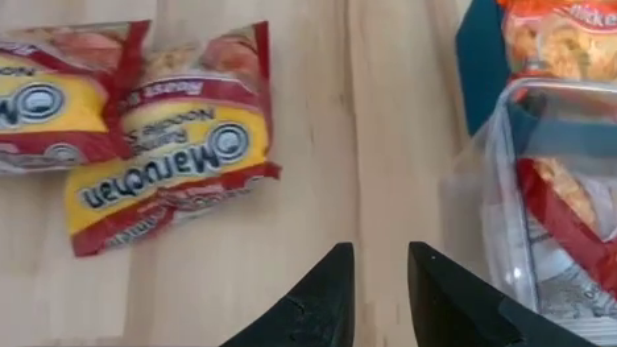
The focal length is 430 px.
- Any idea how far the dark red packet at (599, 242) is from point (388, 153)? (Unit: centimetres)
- Looks like 14 cm.
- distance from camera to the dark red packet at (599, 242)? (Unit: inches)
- I'd say 7 in.
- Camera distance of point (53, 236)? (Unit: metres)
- 0.25 m, roughly.
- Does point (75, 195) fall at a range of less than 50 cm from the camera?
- yep
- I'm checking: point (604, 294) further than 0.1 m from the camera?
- yep
